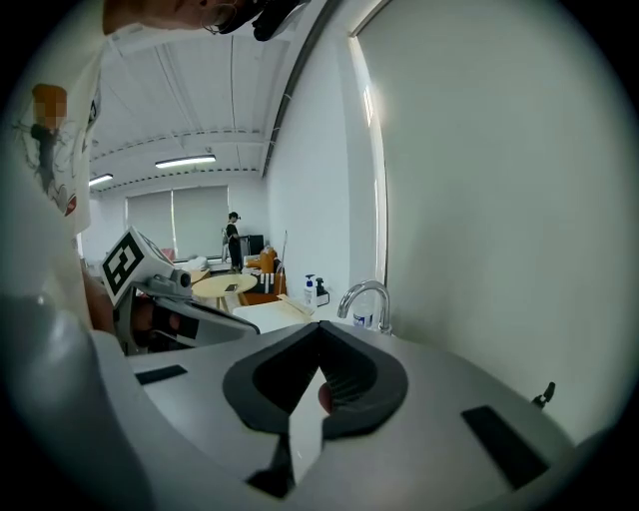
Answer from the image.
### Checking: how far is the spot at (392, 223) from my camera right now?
25.2 inches.

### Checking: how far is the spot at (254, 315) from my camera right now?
25.3 inches.

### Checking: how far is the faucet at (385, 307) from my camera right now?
14.4 inches.

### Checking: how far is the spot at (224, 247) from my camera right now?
134.2 inches.

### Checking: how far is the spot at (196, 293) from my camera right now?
37.4 inches.

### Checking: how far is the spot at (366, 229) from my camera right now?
25.8 inches.

